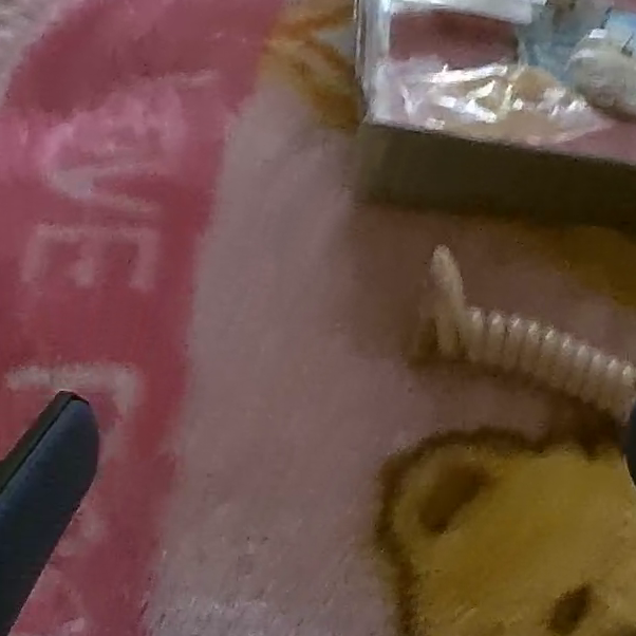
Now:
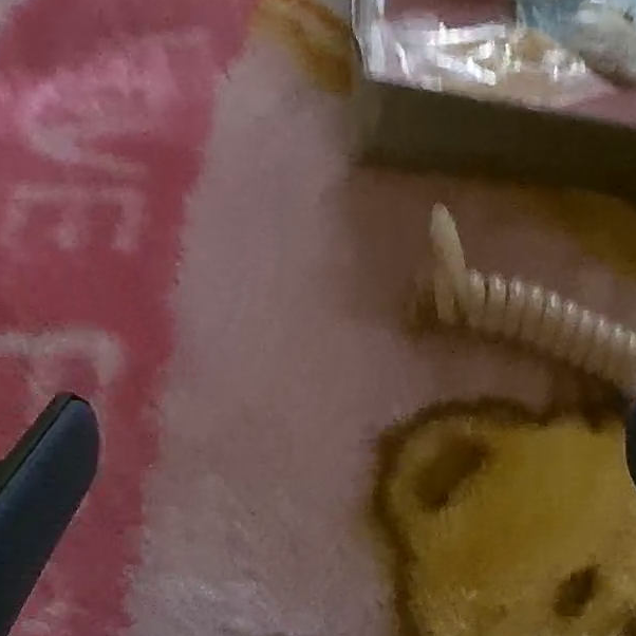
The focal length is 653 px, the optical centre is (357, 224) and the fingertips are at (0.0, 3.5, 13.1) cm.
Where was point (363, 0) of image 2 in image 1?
[368, 41]
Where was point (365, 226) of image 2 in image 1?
[369, 264]
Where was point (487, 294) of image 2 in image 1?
[487, 329]
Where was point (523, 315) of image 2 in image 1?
[520, 348]
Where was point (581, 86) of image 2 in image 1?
[580, 122]
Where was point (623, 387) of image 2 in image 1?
[617, 415]
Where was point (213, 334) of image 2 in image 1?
[225, 368]
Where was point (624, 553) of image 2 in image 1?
[618, 573]
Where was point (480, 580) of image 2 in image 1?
[478, 599]
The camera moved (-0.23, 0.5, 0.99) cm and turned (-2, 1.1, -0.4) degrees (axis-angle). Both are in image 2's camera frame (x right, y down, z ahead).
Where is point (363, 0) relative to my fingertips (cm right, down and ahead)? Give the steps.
In image 1: (368, 41)
Lens distortion: too large to triangulate
Depth by eye ≈ 26.2 cm
Right of the camera ≈ 0.3 cm
Down from the camera ≈ -9.4 cm
Offset = (right, down, depth) - fingertips = (0.3, -9.4, 26.2) - (0.0, 3.5, 13.1) = (0.3, -12.9, 13.1) cm
Between the fingers? no
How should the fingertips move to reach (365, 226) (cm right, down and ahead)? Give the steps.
In image 1: (369, 264)
Lens distortion: small
Without the rotation = (369, 264) rotated by (2, -1.1, 0.4) degrees = (356, 241)
Parallax in y = 241 - 226 = 15 px
Pixels from centre = 241 - 224 = 17 px
Depth = (focal length × move down - pixels from centre × move ahead) / parallax = (653 × 0.5 - 17 × 0.99) / 15 = (326.5 - 16.83) / 15 = 309.67 / 15 = 20.6 cm
Right of the camera = (x - centre x) × depth / focal length = (365 - 357) × 20.6 / 653 = 0.3 cm
Down from the camera = (y - centre y) × depth / focal length = (226 - 224) × 20.6 / 653 = 0.1 cm
Offset = (right, down, depth) - fingertips = (0.3, 0.1, 20.6) - (0.0, 3.5, 13.1) = (0.3, -3.4, 7.5) cm
Between the fingers? no
